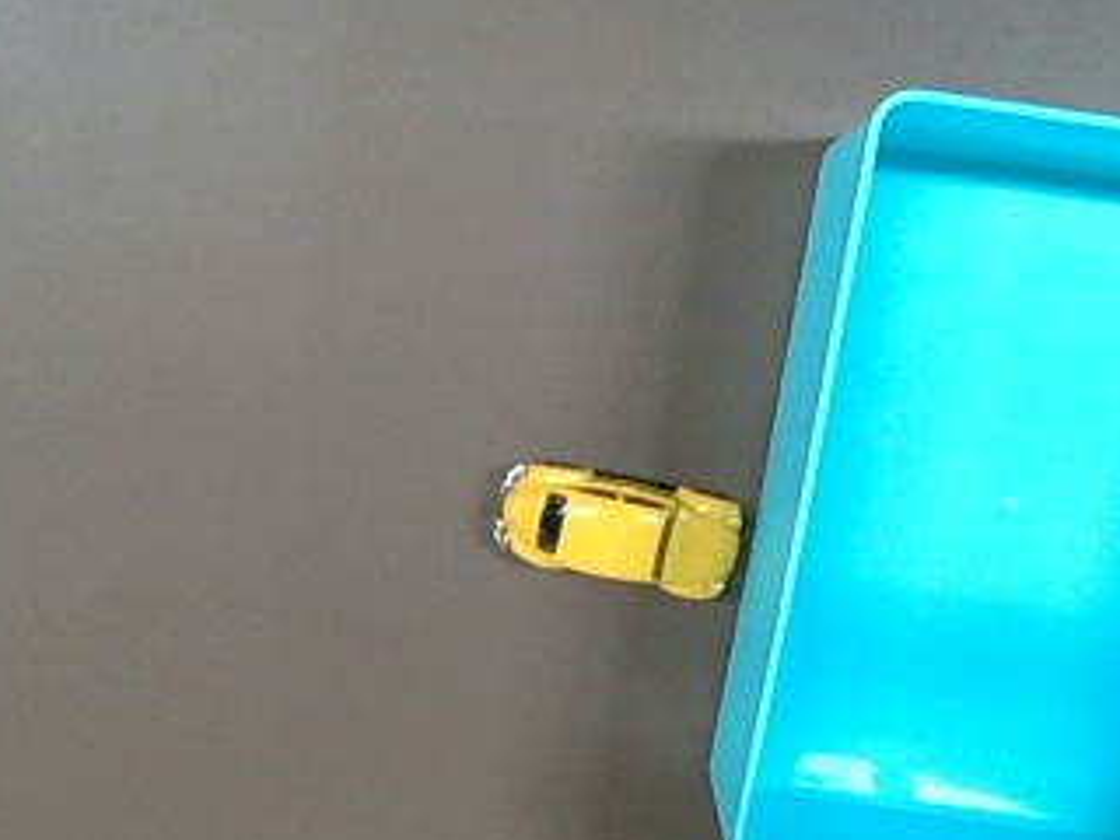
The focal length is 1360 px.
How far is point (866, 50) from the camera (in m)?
0.580
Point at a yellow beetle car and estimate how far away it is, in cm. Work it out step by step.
Pixel: (568, 519)
Edge pixels: (500, 504), (736, 553)
Size in pixels = √((736 − 500)² + (553 − 504)²) = 241 px
True size ≈ 10.6 cm
Depth = focal length × true size ÷ size in pixels = 1360 × 10.6 ÷ 241 = 59.8 cm
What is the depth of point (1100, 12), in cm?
57.3
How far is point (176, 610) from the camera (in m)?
0.635
